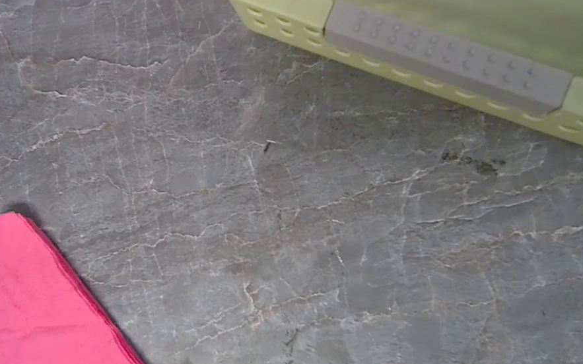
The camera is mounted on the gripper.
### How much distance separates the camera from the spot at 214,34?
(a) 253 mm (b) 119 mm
a

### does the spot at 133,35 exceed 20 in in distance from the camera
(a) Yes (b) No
b

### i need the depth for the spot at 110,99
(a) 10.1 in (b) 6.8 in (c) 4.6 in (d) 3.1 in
a

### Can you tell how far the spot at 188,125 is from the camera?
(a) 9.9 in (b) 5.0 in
a

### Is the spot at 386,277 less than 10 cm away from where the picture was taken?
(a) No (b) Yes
a

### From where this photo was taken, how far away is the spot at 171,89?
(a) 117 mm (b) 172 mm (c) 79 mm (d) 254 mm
d

